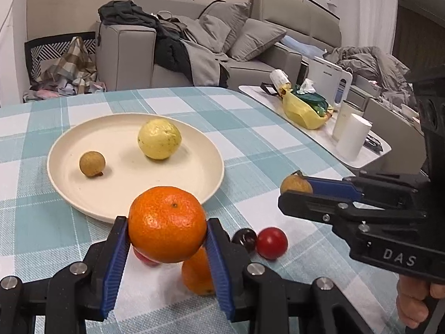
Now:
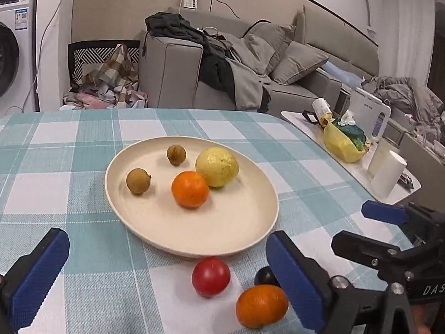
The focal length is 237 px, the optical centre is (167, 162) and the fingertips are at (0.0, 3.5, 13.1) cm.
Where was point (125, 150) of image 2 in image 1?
[68, 132]
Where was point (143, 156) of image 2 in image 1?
[86, 136]
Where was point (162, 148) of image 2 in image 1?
[105, 126]
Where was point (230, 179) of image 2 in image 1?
[175, 149]
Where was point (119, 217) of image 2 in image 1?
[61, 195]
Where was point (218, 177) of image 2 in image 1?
[165, 148]
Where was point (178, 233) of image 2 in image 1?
[120, 205]
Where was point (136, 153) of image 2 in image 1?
[80, 134]
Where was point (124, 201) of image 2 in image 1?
[68, 180]
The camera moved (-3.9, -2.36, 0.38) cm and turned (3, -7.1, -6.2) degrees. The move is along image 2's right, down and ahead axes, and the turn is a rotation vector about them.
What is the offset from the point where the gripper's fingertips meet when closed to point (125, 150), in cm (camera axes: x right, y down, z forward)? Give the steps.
Match in image 1: (68, 132)
Lens distortion: too large to triangulate
Depth by eye: about 34.7 cm
Right of the camera = (x - centre x) * depth / focal length = (125 - 167) * 34.7 / 237 = -6.1 cm
Down from the camera = (y - centre y) * depth / focal length = (150 - 162) * 34.7 / 237 = -1.8 cm
From the fingertips = (right, down, depth) - fingertips = (-6.1, -1.8, 34.7) - (0.0, 3.5, 13.1) = (-6.1, -5.3, 21.6) cm
Between the fingers? no
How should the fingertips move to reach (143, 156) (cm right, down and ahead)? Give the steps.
Match in image 1: (86, 136)
Lens distortion: too large to triangulate
Depth by eye: about 37.2 cm
Right of the camera = (x - centre x) * depth / focal length = (143 - 167) * 37.2 / 237 = -3.8 cm
Down from the camera = (y - centre y) * depth / focal length = (156 - 162) * 37.2 / 237 = -0.9 cm
From the fingertips = (right, down, depth) - fingertips = (-3.8, -0.9, 37.2) - (0.0, 3.5, 13.1) = (-3.8, -4.4, 24.1) cm
Between the fingers? no
